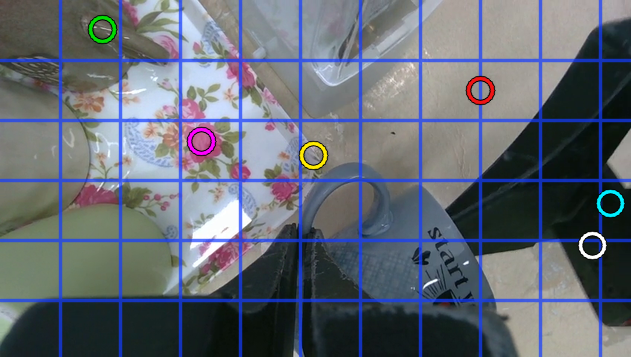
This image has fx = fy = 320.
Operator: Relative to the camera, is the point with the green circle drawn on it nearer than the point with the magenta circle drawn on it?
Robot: yes
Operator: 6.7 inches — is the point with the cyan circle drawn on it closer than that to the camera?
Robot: yes
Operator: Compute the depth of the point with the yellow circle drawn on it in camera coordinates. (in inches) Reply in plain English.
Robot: The point with the yellow circle drawn on it appears at a camera distance of 8.1 inches.
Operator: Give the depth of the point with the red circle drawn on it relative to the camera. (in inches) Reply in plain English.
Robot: In camera coordinates, the point with the red circle drawn on it has a depth of 9.2 inches.
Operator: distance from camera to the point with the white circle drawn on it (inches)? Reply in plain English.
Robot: From the viewpoint of this photo, the point with the white circle drawn on it is 4.9 inches away.
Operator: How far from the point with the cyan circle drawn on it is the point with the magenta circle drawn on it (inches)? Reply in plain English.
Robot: From the point with the magenta circle drawn on it to the point with the cyan circle drawn on it it is 8.2 inches.
